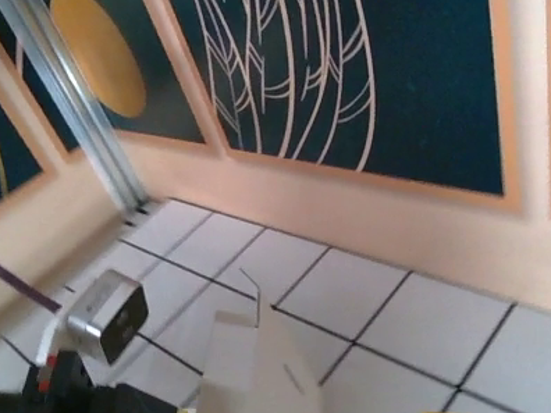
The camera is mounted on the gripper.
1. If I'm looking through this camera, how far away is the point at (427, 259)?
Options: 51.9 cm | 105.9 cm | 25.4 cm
51.9 cm
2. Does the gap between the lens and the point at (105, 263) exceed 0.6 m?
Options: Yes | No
Yes
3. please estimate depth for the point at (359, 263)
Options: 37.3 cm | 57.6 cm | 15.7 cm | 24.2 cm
57.6 cm
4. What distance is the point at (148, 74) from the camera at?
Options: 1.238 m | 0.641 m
0.641 m
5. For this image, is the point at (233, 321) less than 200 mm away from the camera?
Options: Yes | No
No
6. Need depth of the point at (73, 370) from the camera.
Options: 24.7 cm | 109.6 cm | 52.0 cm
24.7 cm
